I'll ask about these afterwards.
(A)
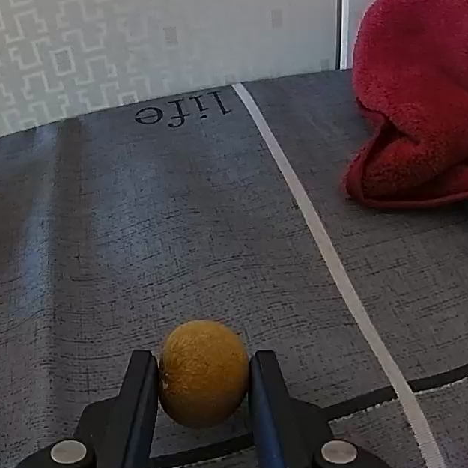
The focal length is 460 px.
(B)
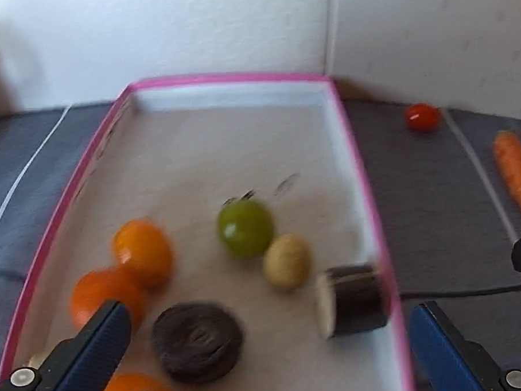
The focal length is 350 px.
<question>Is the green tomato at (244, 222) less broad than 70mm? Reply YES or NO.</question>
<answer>YES</answer>
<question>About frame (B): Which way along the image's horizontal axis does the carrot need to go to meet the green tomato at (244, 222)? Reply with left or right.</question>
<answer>left</answer>
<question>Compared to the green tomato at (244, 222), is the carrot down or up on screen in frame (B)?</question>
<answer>up</answer>
